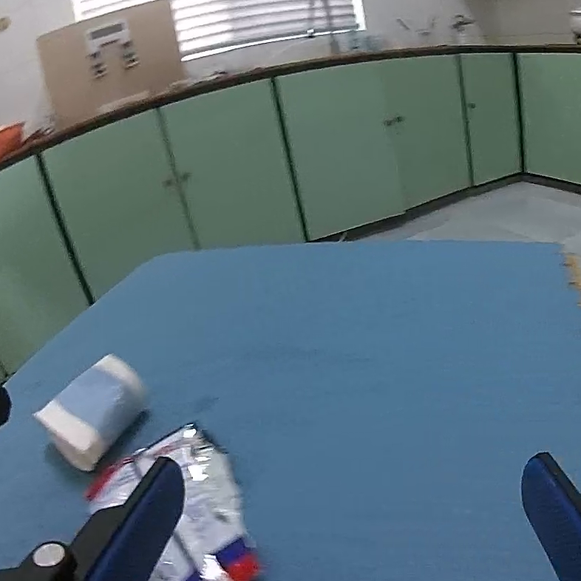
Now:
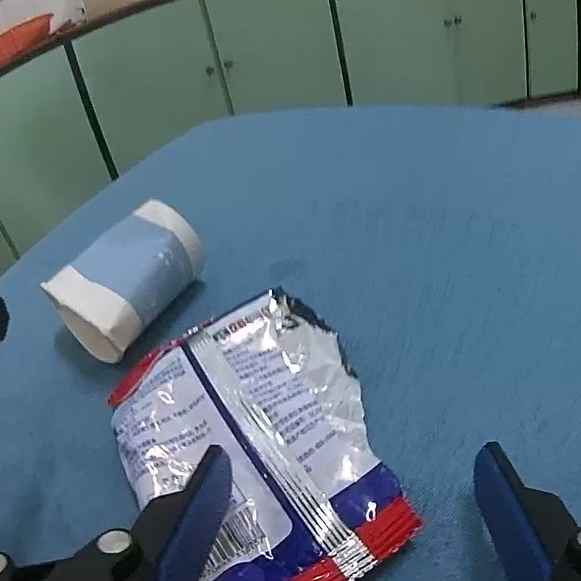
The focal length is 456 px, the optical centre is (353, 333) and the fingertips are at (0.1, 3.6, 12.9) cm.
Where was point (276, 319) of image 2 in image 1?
[193, 444]
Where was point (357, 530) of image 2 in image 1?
[228, 570]
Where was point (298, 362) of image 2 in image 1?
[204, 472]
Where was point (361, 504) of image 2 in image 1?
[232, 556]
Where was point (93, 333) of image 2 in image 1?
[73, 450]
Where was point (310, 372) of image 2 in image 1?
[210, 479]
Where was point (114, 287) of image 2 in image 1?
[87, 420]
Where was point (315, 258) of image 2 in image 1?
[225, 395]
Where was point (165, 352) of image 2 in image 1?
[122, 465]
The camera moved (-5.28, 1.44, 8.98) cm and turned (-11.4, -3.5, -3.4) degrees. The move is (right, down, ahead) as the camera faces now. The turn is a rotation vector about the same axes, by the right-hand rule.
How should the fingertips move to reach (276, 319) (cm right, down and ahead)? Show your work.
Match in image 1: (193, 444)
Lens distortion: too large to triangulate
Estimated depth ~ 17.4 cm
Right of the camera = (x - centre x) * depth / focal length = (276 - 353) * 17.4 / 456 = -2.9 cm
Down from the camera = (y - centre y) * depth / focal length = (319 - 333) * 17.4 / 456 = -0.5 cm
From the fingertips = (right, down, depth) - fingertips = (-2.9, -0.5, 17.4) - (0.1, 3.6, 12.9) = (-3.0, -4.1, 4.5) cm
Between the fingers? no
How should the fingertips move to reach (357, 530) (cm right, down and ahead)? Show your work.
Match in image 1: (228, 570)
Lens distortion: too large to triangulate
Estimated depth ~ 11.1 cm
Right of the camera ~ 0.1 cm
Down from the camera ~ 5.1 cm
From the fingertips = (right, down, depth) - fingertips = (0.1, 5.1, 11.1) - (0.1, 3.6, 12.9) = (0.0, 1.5, -1.8) cm
Between the fingers? yes
